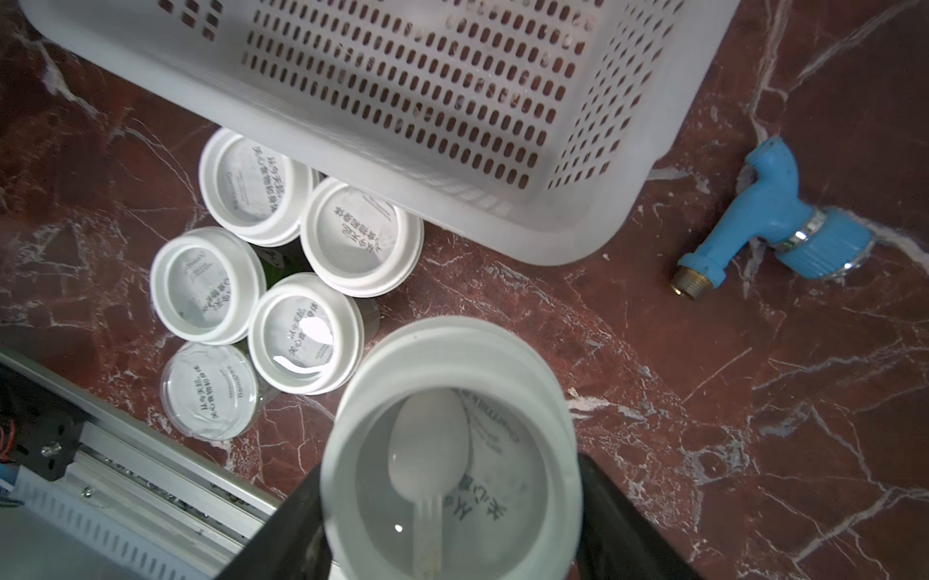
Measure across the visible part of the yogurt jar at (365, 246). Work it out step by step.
True size ≈ 6.8 cm
Endpoints: (300, 219), (413, 267)
Size in pixels = sqrt((413 - 300)^2 + (267 - 219)^2) = 123 px
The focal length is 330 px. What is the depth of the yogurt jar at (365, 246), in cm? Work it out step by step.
Distance = focal length * true size / size in pixels = 330 * 6.8 / 123 = 18.2 cm
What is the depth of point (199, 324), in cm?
21.5
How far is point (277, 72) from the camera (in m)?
0.264
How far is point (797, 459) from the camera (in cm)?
23.7
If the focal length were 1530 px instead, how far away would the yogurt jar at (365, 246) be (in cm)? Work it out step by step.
Distance = focal length * true size / size in pixels = 1530 * 6.8 / 123 = 84.6 cm
